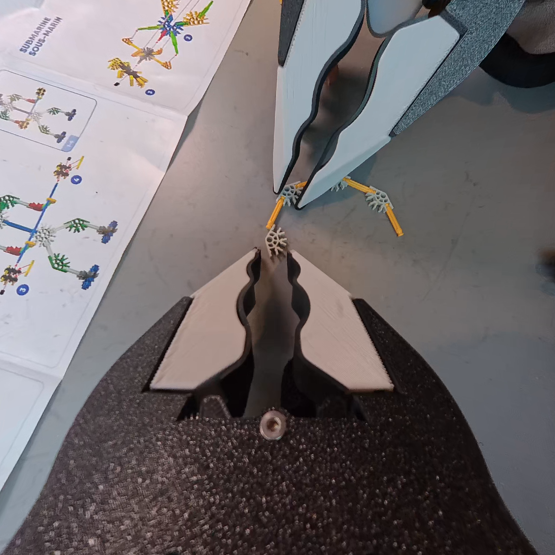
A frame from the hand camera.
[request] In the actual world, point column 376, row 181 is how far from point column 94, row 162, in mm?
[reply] 202
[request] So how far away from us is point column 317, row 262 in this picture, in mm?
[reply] 159
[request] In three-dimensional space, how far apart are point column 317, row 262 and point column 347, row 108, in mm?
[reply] 130
